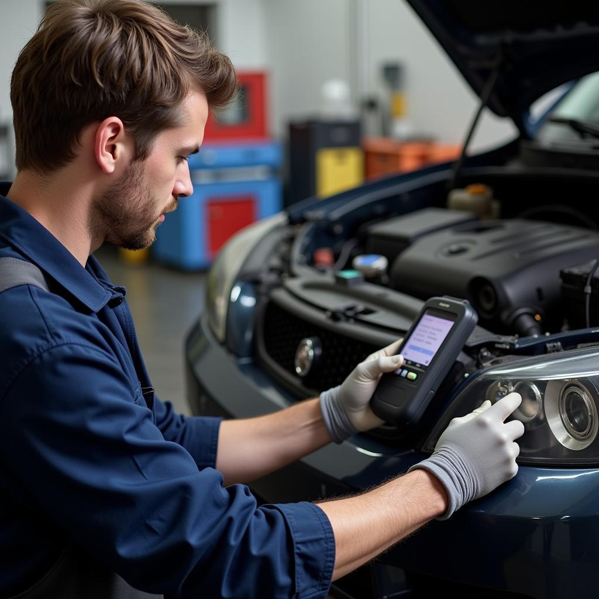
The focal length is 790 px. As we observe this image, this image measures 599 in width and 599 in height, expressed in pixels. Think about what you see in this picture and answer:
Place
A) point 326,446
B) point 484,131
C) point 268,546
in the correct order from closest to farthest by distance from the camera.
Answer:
point 268,546 → point 326,446 → point 484,131

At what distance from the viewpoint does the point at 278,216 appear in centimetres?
266

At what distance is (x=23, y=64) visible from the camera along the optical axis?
1.15 meters

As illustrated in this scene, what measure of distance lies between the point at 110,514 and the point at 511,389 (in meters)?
0.65

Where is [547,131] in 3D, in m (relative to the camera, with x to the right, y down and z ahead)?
(0.77, -0.52, 2.45)

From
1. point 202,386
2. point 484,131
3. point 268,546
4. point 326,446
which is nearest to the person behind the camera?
point 268,546

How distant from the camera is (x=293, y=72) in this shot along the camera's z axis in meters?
9.12

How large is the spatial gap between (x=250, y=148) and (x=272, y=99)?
11.7ft

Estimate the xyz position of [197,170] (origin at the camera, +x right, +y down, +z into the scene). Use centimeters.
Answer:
(-83, -105, 639)

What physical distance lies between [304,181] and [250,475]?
18.3 feet

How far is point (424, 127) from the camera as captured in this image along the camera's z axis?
676cm

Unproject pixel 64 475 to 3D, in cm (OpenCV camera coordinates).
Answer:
(-29, 22, 97)

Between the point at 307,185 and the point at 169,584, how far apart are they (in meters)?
6.01

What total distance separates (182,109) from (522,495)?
0.76 meters

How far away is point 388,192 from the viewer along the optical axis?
2447 millimetres

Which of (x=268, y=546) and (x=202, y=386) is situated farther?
(x=202, y=386)

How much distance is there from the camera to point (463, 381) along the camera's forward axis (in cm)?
134

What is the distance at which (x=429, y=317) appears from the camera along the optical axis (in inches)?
56.4

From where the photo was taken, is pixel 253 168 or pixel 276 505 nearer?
pixel 276 505

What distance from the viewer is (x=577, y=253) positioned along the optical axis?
1.71 meters

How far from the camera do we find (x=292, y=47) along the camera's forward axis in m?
9.01

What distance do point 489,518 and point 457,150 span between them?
513 cm

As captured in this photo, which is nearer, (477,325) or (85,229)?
(85,229)
